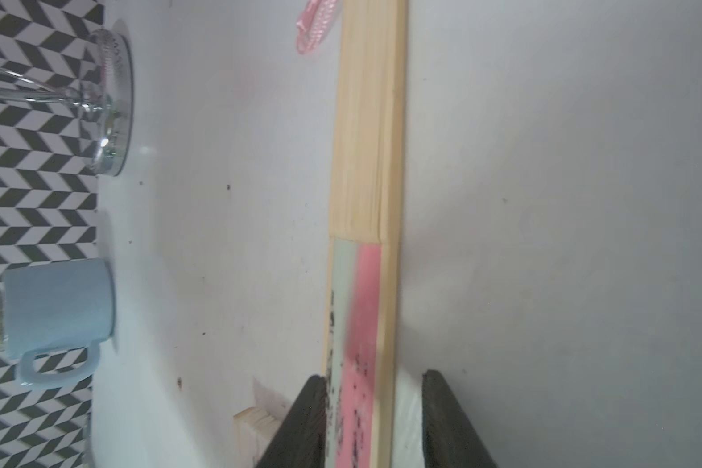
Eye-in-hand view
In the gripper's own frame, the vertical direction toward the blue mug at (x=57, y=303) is down.
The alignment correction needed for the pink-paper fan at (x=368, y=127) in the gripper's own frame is 5 millimeters right and 67 millimeters up.
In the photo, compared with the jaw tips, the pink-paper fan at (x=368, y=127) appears higher.
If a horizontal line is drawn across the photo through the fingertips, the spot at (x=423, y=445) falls below it.
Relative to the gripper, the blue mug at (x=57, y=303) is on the left.
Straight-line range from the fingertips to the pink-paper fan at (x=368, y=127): 80 millimeters.
